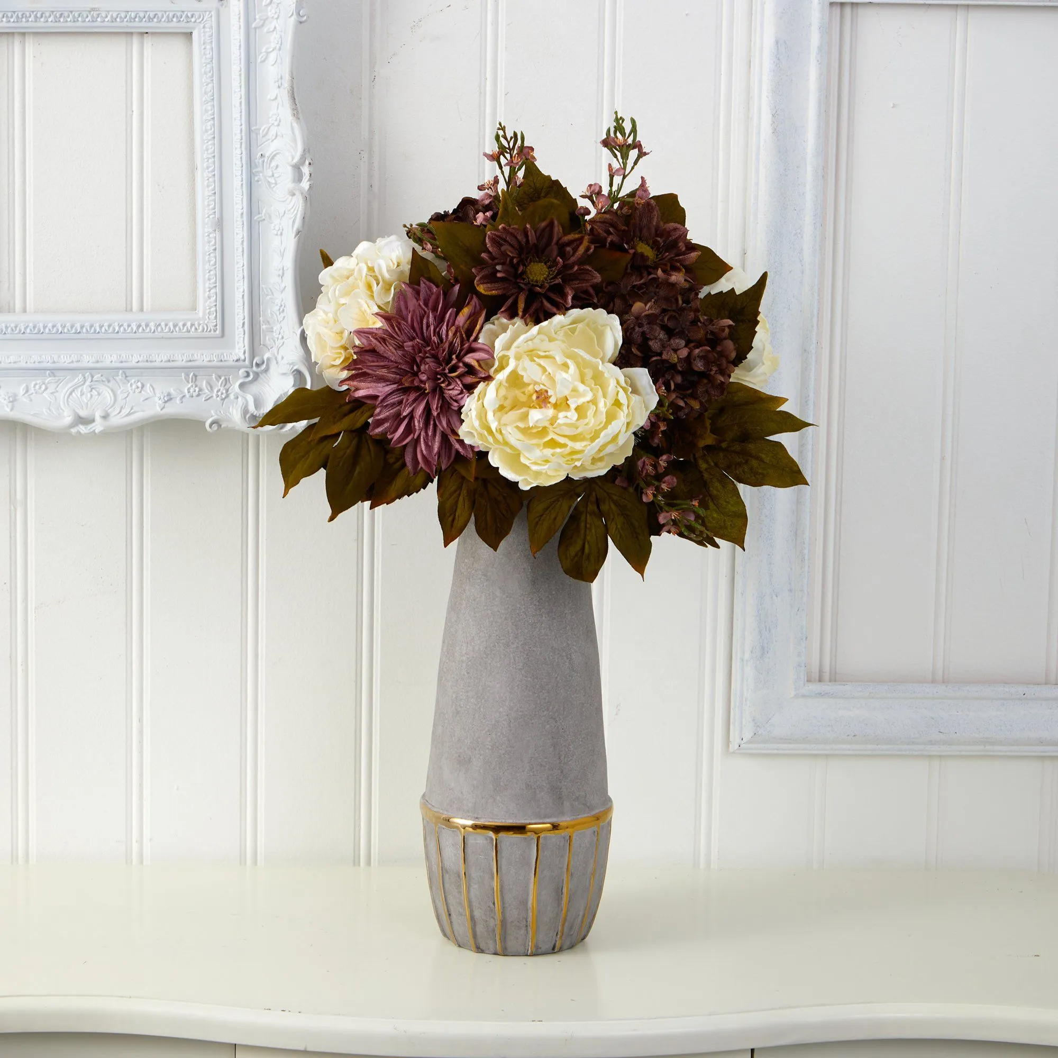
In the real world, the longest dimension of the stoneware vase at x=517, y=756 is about thirty-one centimetres.
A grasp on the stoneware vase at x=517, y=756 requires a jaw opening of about twelve centimetres.
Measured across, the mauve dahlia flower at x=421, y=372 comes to nine centimetres.
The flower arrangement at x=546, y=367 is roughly thirty-four centimetres across.
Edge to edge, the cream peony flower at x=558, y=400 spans twelve centimetres.
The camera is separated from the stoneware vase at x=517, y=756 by one hundred eight centimetres.
